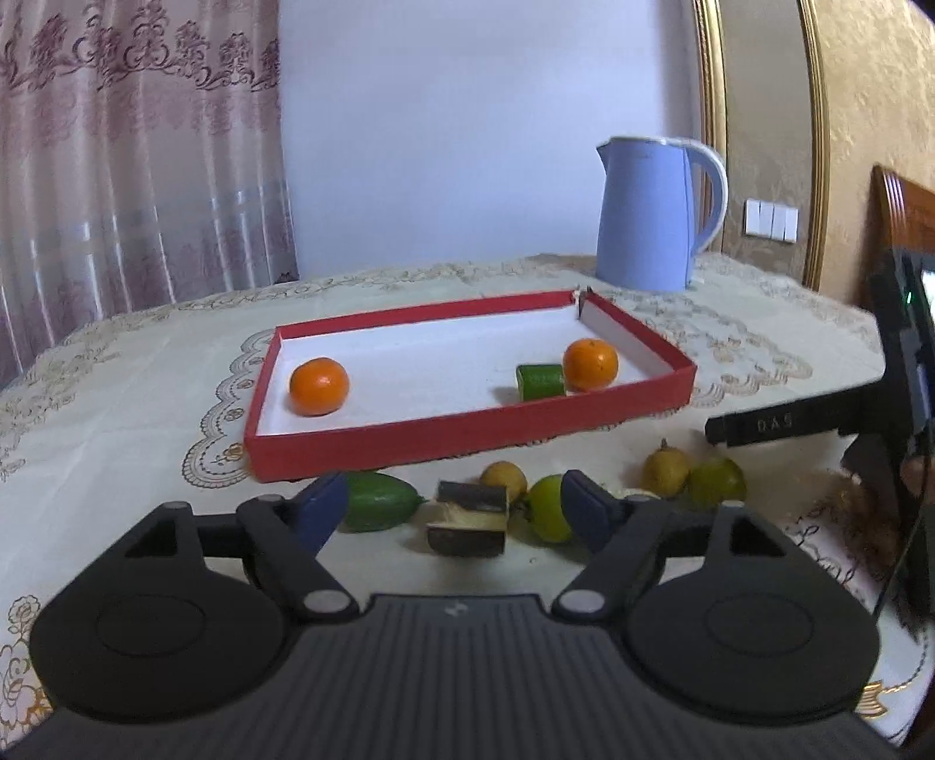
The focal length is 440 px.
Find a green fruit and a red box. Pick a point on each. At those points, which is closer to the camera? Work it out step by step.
Green fruit: pixel (381, 502), depth ≈ 19.8 cm
Red box: pixel (433, 373), depth ≈ 35.5 cm
Compare the depths: 19.8 < 35.5
Closer to the camera: green fruit
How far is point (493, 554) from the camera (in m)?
0.177
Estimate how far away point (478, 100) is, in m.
1.020
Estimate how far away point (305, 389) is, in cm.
28.7
